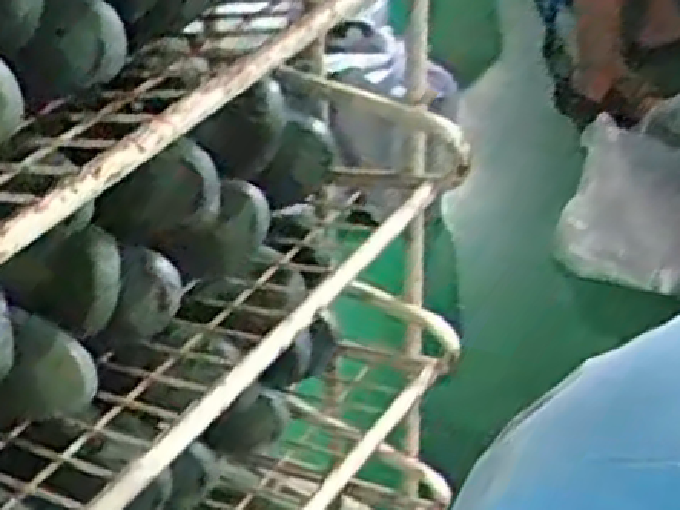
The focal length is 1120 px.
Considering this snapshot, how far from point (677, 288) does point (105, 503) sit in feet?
4.479

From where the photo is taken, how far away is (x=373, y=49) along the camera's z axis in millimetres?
2135

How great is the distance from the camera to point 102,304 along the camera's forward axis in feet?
2.501

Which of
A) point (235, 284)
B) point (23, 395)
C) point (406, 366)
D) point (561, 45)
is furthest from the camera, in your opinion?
point (561, 45)

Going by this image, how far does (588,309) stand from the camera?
182.0 centimetres

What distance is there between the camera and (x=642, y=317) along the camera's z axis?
6.125ft

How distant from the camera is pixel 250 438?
3.409 feet

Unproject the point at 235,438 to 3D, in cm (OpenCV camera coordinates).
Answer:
(-9.7, 17.0, 103.8)

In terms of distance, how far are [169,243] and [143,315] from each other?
0.187 ft

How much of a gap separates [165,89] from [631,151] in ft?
4.393

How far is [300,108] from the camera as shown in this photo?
35.91 inches

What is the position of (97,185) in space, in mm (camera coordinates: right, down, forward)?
(-122, -35, 561)

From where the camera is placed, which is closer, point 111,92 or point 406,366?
point 111,92

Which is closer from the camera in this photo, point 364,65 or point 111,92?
point 111,92

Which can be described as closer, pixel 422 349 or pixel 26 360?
pixel 26 360

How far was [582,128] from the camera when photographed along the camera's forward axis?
2.077m

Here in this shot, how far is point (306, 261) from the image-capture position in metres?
0.906

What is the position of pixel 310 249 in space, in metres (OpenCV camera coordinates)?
(-0.024, -0.004, 0.910)

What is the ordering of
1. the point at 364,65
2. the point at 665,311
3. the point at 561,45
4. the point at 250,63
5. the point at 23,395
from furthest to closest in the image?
1. the point at 561,45
2. the point at 364,65
3. the point at 665,311
4. the point at 23,395
5. the point at 250,63

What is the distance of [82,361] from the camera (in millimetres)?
735

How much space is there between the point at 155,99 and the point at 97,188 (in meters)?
0.109

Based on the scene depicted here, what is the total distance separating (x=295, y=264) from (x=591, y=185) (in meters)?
1.122
